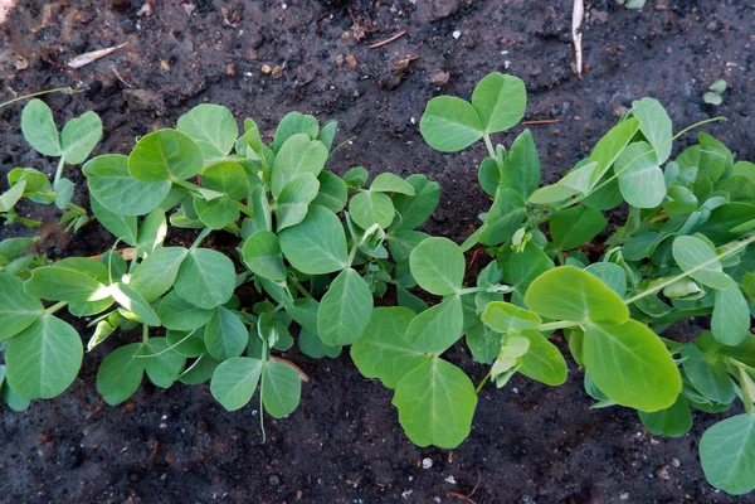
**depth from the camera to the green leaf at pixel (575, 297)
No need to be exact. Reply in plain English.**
255 mm, roughly.

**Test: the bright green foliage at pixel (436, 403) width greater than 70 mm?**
No.

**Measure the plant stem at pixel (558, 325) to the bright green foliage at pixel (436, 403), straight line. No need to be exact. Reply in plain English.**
They're about 69 mm apart.

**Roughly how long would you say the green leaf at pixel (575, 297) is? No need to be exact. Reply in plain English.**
Maybe 35 mm.

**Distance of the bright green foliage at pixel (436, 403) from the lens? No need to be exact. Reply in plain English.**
Roughly 314 mm from the viewpoint.

